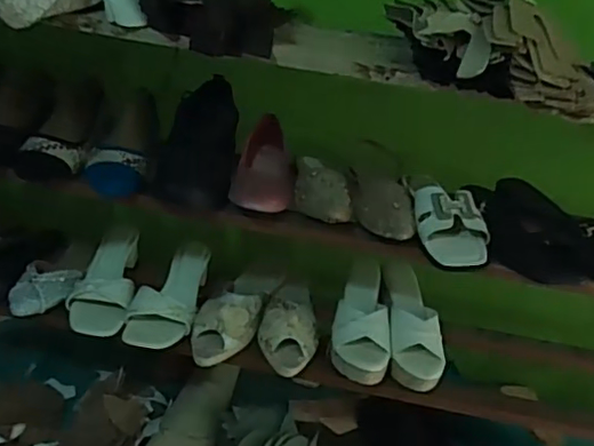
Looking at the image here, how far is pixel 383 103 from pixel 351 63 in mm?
305

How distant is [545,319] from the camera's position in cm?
124.5

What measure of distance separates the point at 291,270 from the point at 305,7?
18.16 inches

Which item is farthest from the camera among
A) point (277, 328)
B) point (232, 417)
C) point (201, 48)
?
point (232, 417)

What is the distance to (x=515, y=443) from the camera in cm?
120.1

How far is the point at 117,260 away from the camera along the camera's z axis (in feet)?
3.264

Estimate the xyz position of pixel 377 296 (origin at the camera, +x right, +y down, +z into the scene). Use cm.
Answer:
(12.6, 11.5, 100.9)

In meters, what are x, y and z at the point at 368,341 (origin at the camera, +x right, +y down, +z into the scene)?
(0.101, 0.167, 0.913)

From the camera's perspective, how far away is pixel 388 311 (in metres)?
0.954

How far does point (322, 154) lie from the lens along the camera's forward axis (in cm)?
104.6

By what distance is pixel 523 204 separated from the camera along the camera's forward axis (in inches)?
36.66

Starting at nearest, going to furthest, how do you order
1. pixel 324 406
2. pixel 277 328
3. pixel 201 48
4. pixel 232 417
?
pixel 201 48, pixel 277 328, pixel 232 417, pixel 324 406

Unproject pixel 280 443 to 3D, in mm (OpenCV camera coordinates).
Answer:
(-26, 349, 1018)

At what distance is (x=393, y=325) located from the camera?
3.086 ft

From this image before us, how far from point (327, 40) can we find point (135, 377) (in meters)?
0.695

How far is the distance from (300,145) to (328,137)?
4.6 centimetres

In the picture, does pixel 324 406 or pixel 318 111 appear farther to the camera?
pixel 324 406

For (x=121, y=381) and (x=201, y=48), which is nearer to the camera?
(x=201, y=48)

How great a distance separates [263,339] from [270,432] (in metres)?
0.191

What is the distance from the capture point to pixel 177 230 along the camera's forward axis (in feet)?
3.714

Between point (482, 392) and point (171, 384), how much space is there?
60.9 cm

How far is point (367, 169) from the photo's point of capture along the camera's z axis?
1.033m

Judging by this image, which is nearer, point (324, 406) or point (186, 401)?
point (186, 401)
